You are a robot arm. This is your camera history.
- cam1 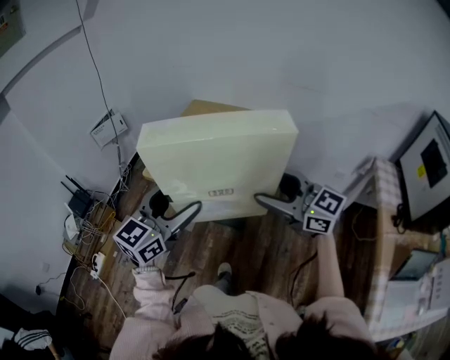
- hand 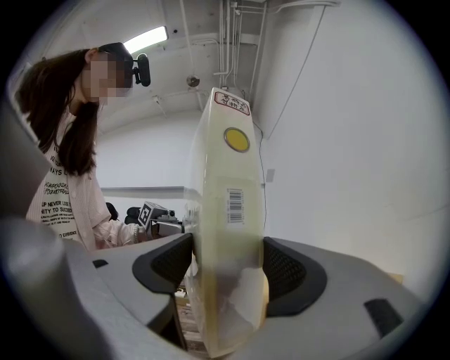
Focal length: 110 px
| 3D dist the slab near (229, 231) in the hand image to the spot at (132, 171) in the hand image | 2.08 metres |
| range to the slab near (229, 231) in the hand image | 0.08 metres |
